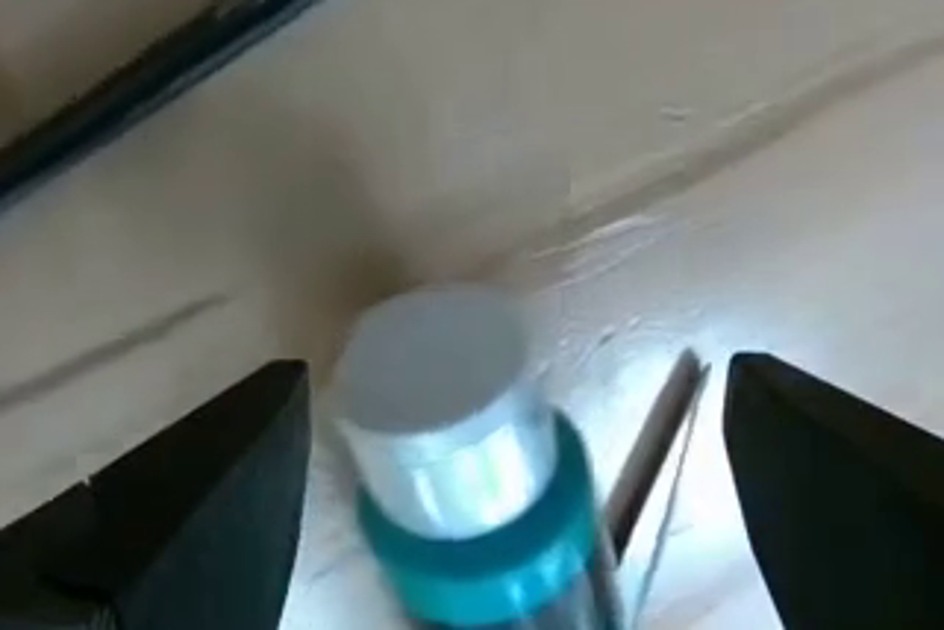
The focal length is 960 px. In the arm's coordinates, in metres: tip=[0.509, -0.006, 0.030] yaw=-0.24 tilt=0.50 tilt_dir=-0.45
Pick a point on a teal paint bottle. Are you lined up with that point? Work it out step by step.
Teal paint bottle: pixel (474, 504)
Where the gripper would land: (501, 370)
Gap right in the picture ≈ -0.006 m
Gap up in the picture ≈ -0.015 m
Picture right, in the arm's axes = (cos(yaw), sin(yaw)) = (cos(-0.24), sin(-0.24)) = (0.971, -0.238)
Picture up, in the arm's axes = (-sin(yaw), cos(yaw)) = (0.238, 0.971)
Move = gap right × picture right + gap up × picture up = -0.006 × (0.971, -0.238) + (-0.015) × (0.238, 0.971) = (-0.009, -0.013) m
Target = tip + move = (0.509, -0.006) + (-0.009, -0.013) = (0.500, -0.019) m
Distance to move = √((-0.009)² + (-0.013)²) = 0.016 m
Lined up (within 0.02 m)? 0.016 < 0.02, so yes
